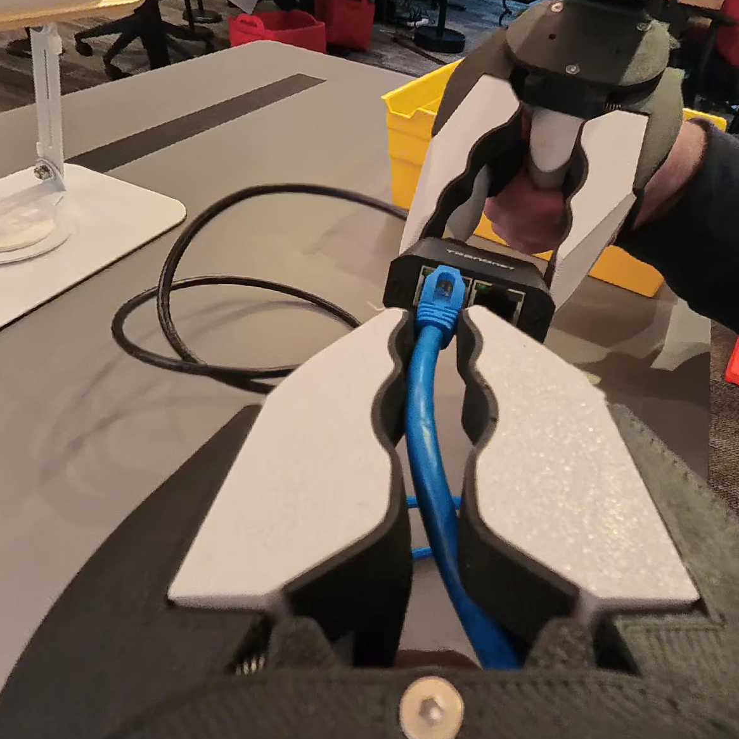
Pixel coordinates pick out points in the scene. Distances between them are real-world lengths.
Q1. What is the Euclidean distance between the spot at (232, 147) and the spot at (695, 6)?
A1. 154.4 centimetres

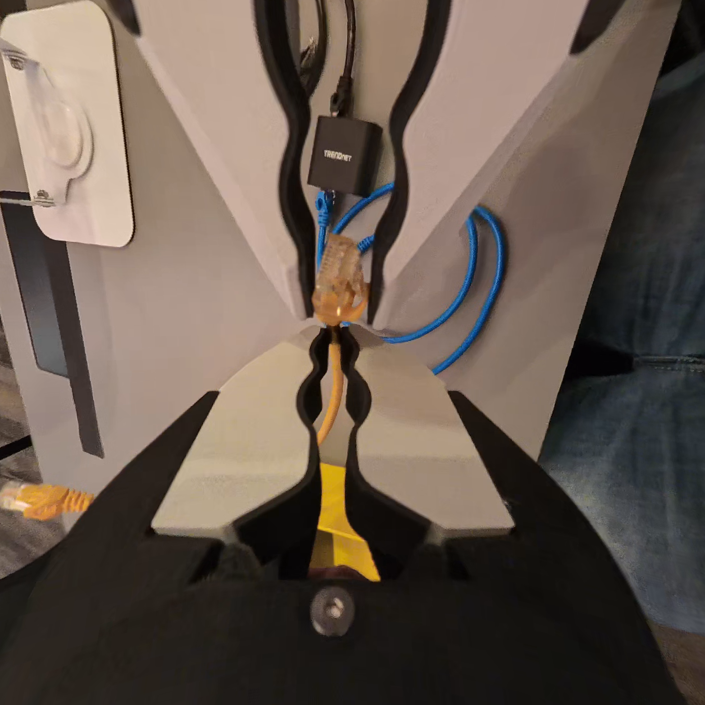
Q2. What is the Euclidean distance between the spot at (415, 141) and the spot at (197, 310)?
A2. 39.2 centimetres

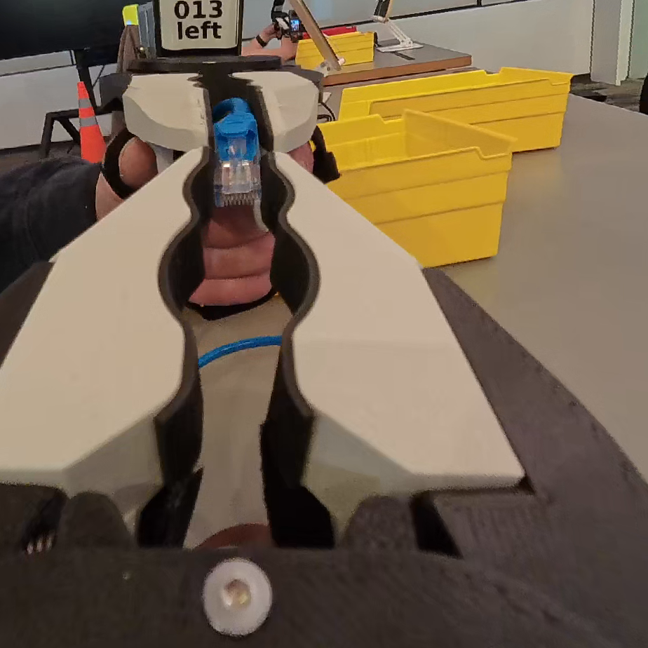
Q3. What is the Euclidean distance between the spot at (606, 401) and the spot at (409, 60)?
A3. 177.4 centimetres

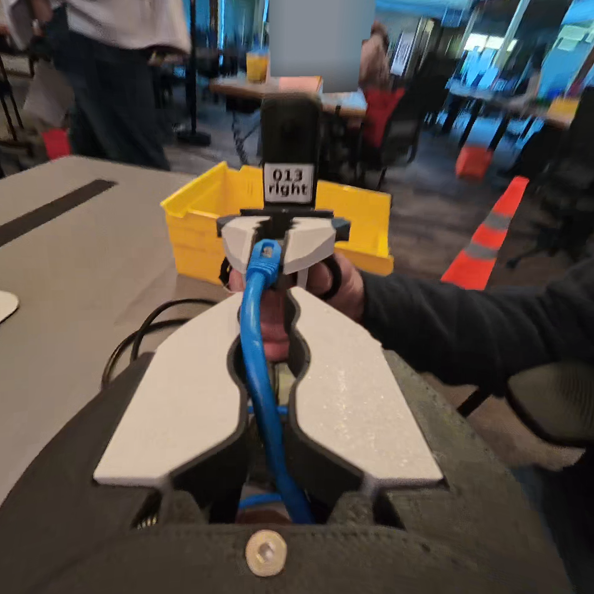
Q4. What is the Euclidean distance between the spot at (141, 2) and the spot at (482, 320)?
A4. 142.6 centimetres

